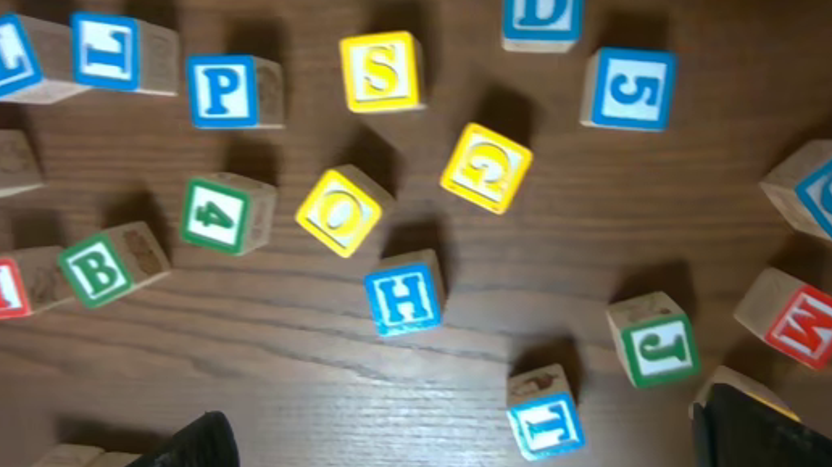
Turn the photo upside down with a half-turn. Is the yellow cube @ <490, 161> then to the left or right of the block @ <831, 190>?
right
Put a dot at the midpoint of the block @ <831, 190> and the yellow cube @ <490, 161>: is the yellow cube @ <490, 161> to the dot's right or left?
left
